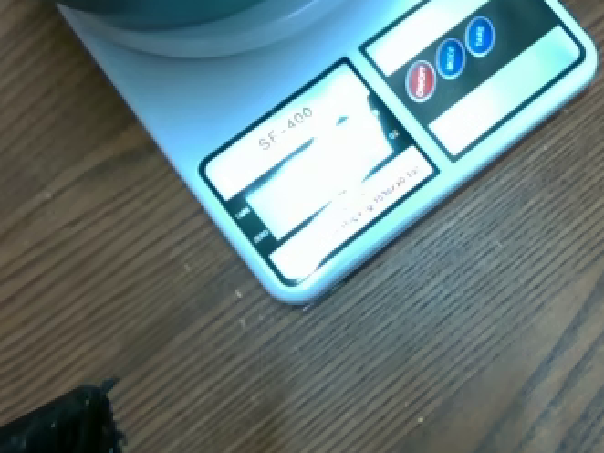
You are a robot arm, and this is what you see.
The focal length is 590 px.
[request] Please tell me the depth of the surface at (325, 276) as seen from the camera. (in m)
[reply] 0.207 m
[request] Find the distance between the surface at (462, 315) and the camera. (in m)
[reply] 0.208 m
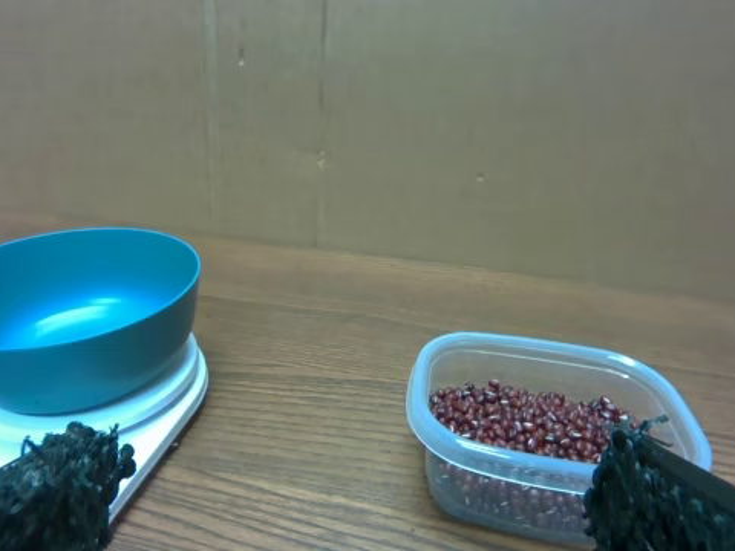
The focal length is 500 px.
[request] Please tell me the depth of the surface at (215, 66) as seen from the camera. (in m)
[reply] 0.576 m
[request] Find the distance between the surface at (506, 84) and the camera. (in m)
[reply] 0.530 m
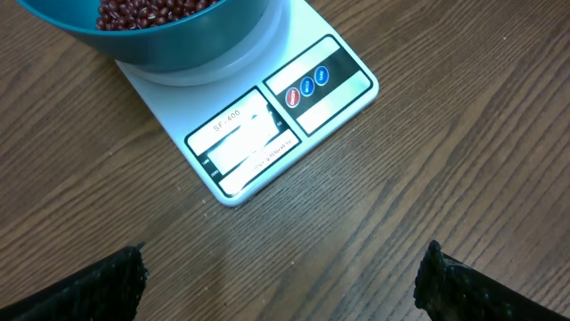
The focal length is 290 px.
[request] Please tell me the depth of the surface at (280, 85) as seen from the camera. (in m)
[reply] 0.220 m
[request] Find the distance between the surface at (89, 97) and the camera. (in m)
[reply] 0.244 m
